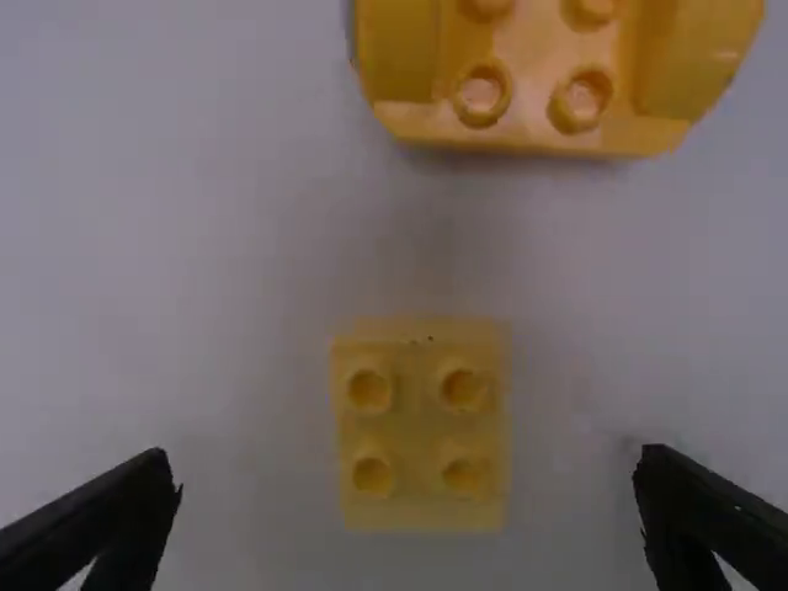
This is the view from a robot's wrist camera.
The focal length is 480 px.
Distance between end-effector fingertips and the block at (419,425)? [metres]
0.011 metres.
